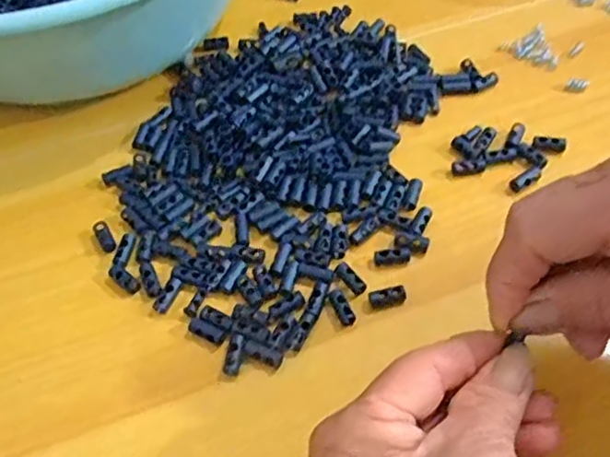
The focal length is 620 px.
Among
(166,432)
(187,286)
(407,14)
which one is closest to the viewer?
(166,432)

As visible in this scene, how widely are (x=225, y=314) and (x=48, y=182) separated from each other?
150 millimetres

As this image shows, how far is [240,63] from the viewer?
0.420 meters

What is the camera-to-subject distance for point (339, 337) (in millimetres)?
301

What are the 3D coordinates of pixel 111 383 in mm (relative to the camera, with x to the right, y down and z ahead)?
(-92, 74, 293)

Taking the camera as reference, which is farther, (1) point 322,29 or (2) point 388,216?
(1) point 322,29

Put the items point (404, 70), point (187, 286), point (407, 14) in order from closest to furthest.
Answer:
1. point (187, 286)
2. point (404, 70)
3. point (407, 14)

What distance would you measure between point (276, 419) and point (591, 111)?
269mm

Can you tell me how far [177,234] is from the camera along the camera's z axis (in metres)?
0.337

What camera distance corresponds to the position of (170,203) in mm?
348

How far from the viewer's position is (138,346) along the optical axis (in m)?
0.304

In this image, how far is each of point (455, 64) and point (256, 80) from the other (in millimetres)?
134

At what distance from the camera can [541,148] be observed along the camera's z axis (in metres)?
0.362

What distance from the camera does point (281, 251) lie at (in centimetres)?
32.7

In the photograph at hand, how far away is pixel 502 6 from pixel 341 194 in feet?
0.715

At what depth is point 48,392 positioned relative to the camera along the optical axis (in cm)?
29.1

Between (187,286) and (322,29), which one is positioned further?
(322,29)

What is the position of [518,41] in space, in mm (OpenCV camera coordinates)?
(146, -128, 423)

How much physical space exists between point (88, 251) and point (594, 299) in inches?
9.96

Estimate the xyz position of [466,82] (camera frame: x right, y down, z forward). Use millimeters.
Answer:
(104, -94, 397)

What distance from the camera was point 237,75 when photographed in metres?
0.408

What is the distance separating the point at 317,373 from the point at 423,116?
0.180m

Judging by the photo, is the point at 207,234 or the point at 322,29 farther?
the point at 322,29
